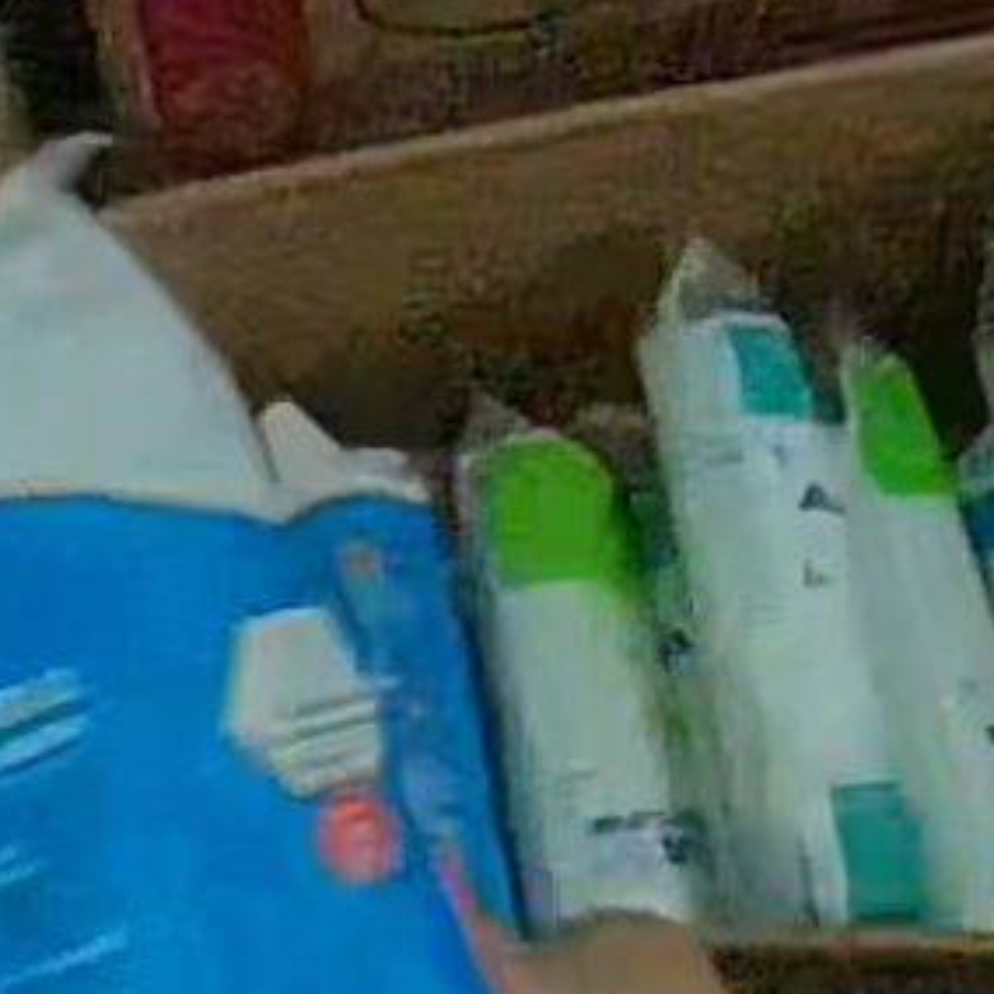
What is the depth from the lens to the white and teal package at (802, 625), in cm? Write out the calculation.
Edge pixels: (694, 239), (833, 925)
True size across the view ~ 27.5 cm
Size in pixels = sqrt((833 - 694)**2 + (925 - 239)**2) = 700 px
Focal length ~ 2040 px
Depth = focal length * true size / size in pixels = 2040 * 27.5 / 700 = 80.1 cm
